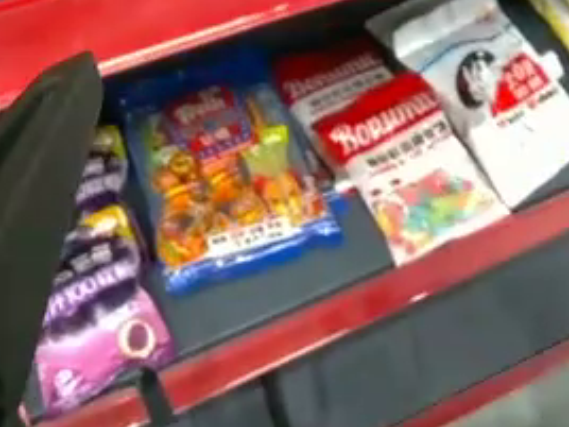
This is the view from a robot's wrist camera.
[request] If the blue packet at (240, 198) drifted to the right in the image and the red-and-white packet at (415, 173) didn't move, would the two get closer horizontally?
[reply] yes
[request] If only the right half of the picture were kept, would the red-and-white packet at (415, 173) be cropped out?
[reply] no
